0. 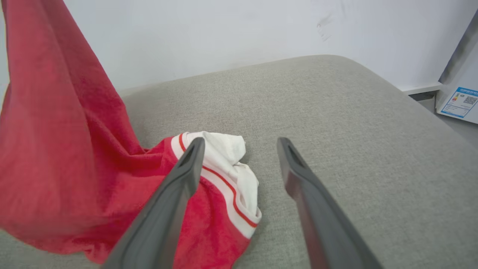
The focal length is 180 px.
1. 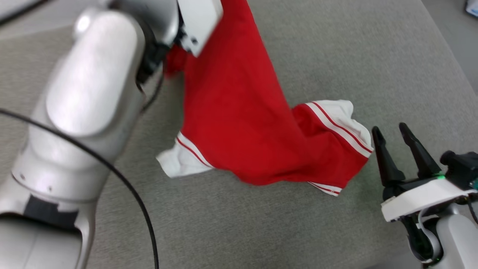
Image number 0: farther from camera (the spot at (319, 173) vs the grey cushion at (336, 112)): grey cushion at (336, 112)
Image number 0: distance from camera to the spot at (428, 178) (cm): 16.4
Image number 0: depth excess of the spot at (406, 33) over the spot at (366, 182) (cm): 39.8
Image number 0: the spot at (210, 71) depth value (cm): 58.7
